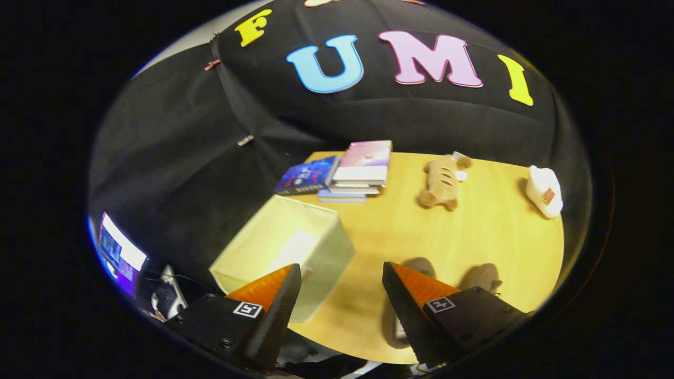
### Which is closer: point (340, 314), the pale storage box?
Comparing point (340, 314) and the pale storage box, the smaller distance from the camera belongs to point (340, 314).

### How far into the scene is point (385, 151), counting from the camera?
The z-distance from the camera to point (385, 151) is 57.0cm.

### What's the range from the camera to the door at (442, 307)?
I can't tell, because I don't see any door.

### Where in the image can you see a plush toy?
(442, 181)

